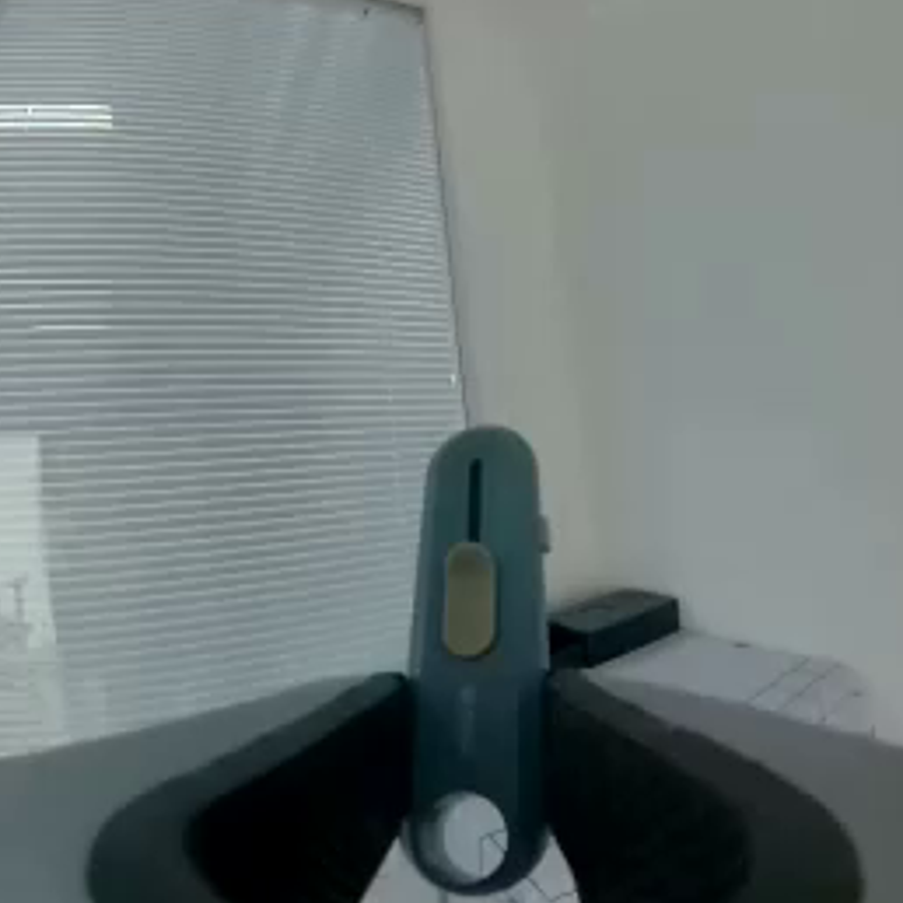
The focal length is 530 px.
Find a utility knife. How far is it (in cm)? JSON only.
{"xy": [477, 589], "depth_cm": 10.9}
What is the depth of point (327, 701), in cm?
9.1
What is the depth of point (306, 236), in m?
1.004
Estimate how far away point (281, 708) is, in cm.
8.6
